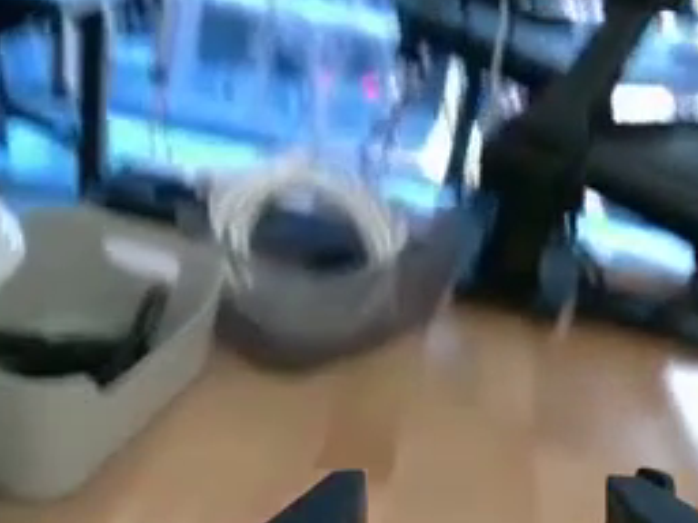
| the spot at 470,344-to-spot at 306,6 depth gap | 2734 millimetres |
| the spot at 224,488-to-spot at 625,96 depth gap | 604 millimetres |
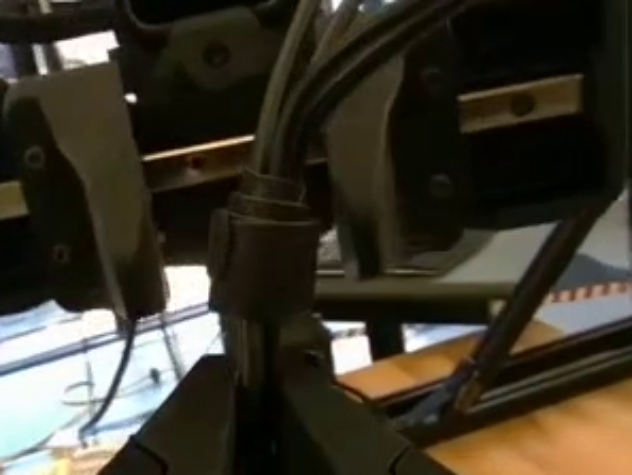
| the spot at 156,145-to-spot at 596,384 depth gap | 505 millimetres |
